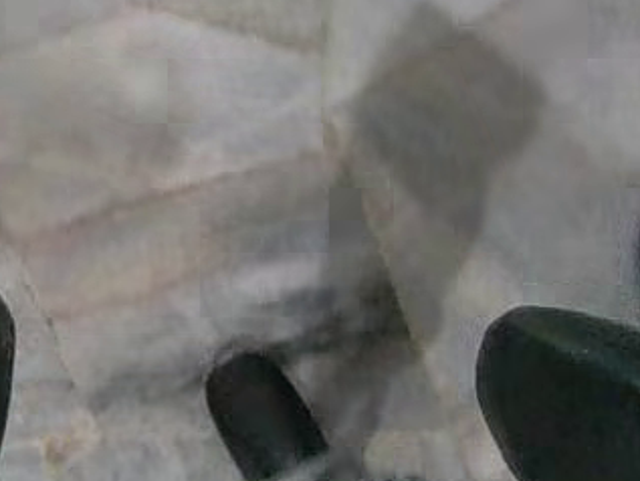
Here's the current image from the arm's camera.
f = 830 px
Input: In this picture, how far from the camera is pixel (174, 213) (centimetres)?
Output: 63.8 centimetres.
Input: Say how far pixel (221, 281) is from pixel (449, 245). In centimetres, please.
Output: 17.8 centimetres.
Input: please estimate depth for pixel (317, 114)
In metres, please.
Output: 0.652 metres.
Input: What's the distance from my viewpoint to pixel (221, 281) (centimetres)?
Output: 63.7 centimetres.
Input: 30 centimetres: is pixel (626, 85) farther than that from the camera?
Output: Yes.
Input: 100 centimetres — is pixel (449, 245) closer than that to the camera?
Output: Yes.
